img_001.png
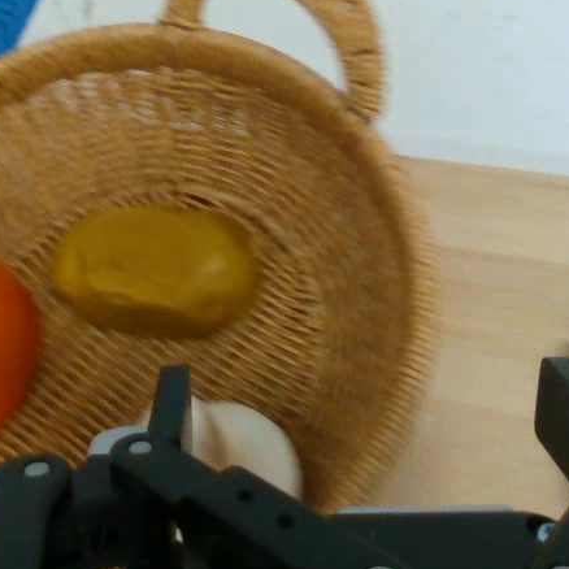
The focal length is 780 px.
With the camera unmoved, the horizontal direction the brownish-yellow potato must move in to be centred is right.
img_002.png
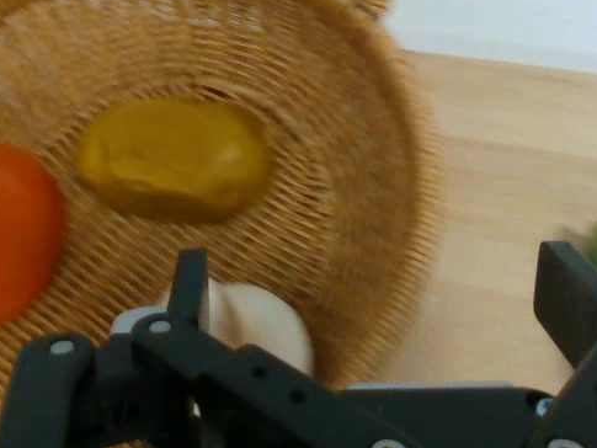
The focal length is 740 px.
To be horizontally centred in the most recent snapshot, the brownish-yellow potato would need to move right.
